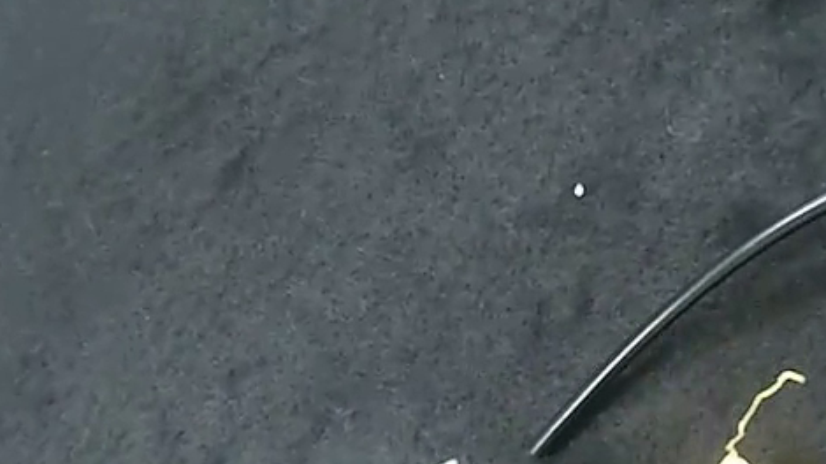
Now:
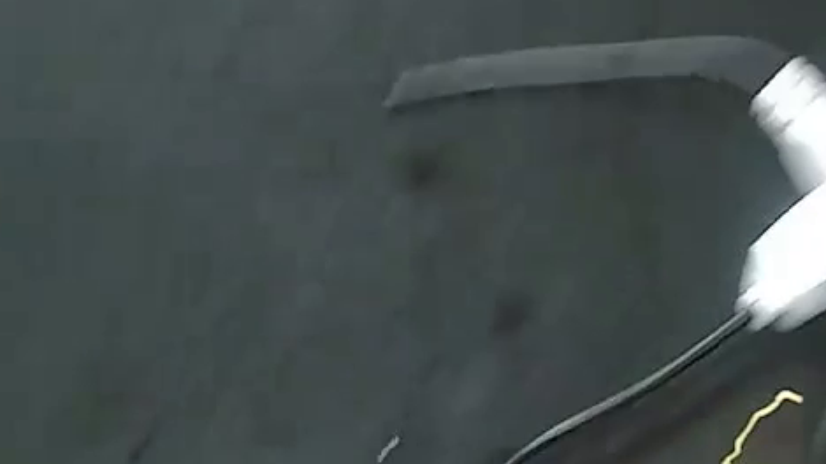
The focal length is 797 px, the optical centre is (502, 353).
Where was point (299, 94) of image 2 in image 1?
out of view
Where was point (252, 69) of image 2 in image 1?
out of view
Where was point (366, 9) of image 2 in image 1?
out of view
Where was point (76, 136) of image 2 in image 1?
out of view
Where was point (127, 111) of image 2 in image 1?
out of view
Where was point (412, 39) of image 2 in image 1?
out of view
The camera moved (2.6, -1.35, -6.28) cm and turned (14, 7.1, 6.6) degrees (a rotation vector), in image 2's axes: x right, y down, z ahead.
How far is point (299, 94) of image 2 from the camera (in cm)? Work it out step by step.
In image 1: out of view, so can't triangulate
Estimated depth ≈ 26.4 cm
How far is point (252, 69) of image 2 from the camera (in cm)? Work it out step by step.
In image 1: out of view, so can't triangulate
Estimated depth ≈ 27.1 cm
